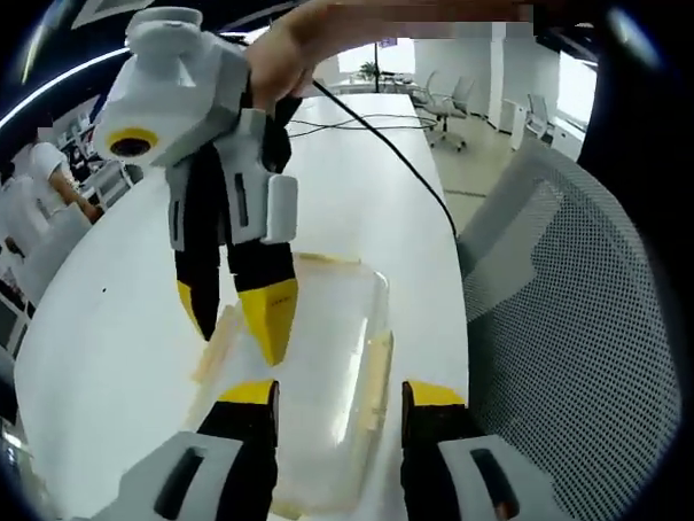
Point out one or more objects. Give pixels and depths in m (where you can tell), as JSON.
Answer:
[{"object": "clear rectangular plastic food container", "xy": [322, 376]}, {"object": "grey mesh office chair", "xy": [575, 331]}, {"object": "white desk", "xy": [139, 331], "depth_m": 0.224}]

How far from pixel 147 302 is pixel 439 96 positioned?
135.47 inches

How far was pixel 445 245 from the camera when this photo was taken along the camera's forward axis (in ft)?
0.95

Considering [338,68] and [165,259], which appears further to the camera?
[338,68]

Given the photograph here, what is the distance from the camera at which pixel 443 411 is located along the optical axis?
7.1 cm

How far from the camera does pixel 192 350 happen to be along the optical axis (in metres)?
0.21

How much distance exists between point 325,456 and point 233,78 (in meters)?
0.24

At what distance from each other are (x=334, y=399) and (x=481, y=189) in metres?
2.25

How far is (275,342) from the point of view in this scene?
116 mm

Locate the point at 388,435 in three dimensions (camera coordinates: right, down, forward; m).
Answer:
(0.032, 0.133, 0.148)

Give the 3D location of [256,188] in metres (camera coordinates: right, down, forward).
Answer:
(-0.040, -0.032, 0.098)

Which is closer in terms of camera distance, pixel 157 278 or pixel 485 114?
pixel 157 278

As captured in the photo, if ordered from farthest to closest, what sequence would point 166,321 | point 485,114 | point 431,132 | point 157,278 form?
point 485,114, point 431,132, point 157,278, point 166,321

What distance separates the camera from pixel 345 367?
0.19 m

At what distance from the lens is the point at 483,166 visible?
2238 millimetres

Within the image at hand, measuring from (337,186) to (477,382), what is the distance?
36.2cm

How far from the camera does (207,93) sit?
7.0 cm

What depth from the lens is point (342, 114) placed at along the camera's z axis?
892 millimetres
